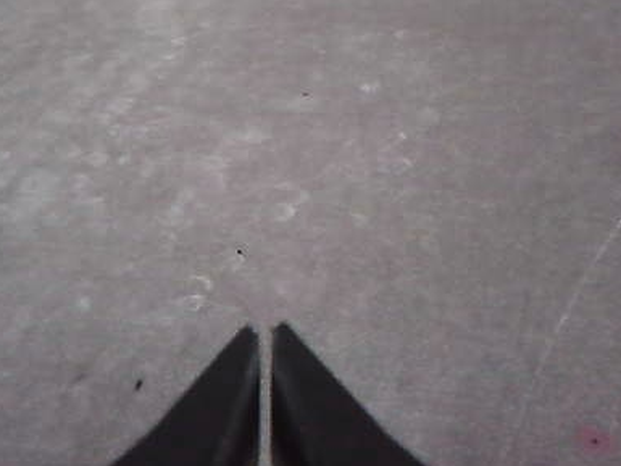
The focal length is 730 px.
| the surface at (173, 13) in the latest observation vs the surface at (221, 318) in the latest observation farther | the surface at (173, 13) in the latest observation |
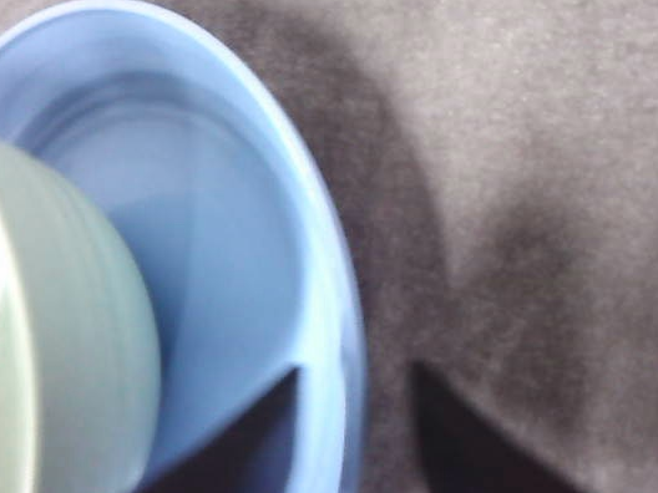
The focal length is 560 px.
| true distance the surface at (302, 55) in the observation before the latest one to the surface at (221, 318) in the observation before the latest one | 26.6 cm |
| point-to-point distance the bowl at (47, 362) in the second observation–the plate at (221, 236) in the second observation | 6.3 cm |
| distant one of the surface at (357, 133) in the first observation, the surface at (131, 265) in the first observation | the surface at (357, 133) in the first observation |
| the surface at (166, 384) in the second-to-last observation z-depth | 27.4 cm |
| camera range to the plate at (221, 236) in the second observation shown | 16.2 cm |
